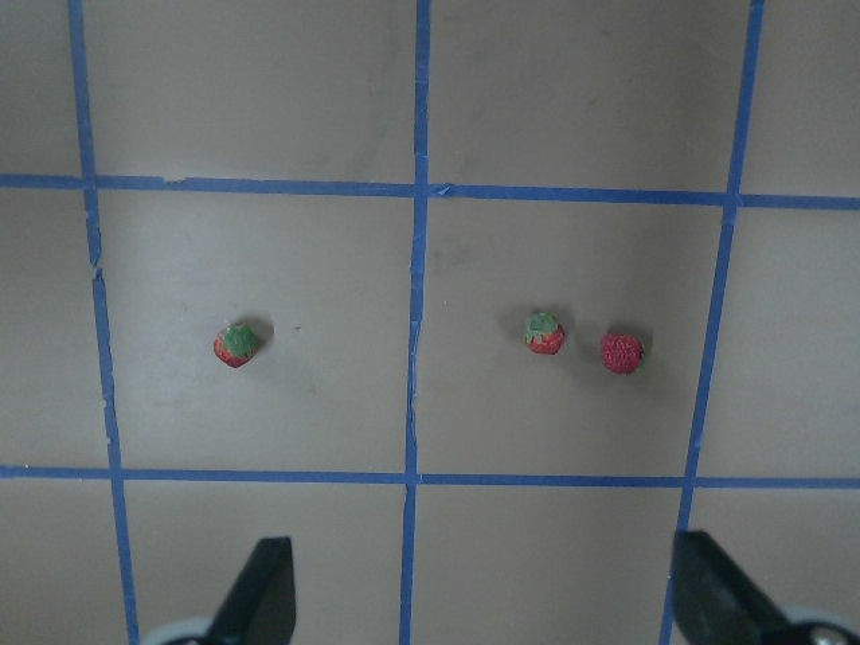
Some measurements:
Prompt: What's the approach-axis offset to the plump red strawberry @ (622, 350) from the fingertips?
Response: Counting only the direction the gripper points, the plump red strawberry @ (622, 350) is ahead of the jaw tips by 12.6 in.

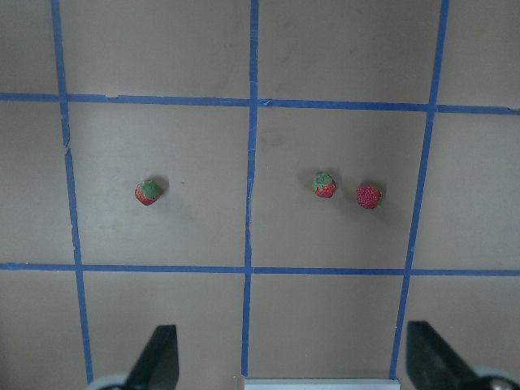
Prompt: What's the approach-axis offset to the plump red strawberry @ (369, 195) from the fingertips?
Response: Counting only the direction the gripper points, the plump red strawberry @ (369, 195) is ahead of the jaw tips by 13.7 in.

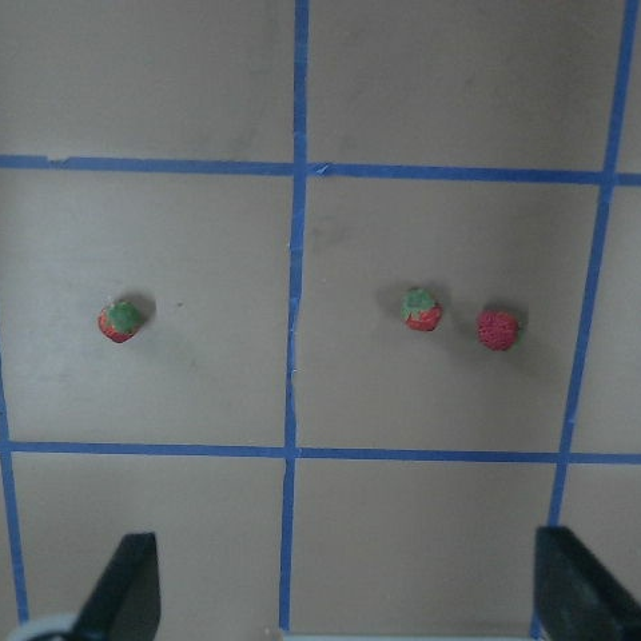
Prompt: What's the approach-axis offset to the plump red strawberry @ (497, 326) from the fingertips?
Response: Counting only the direction the gripper points, the plump red strawberry @ (497, 326) is ahead of the jaw tips by 12.8 in.

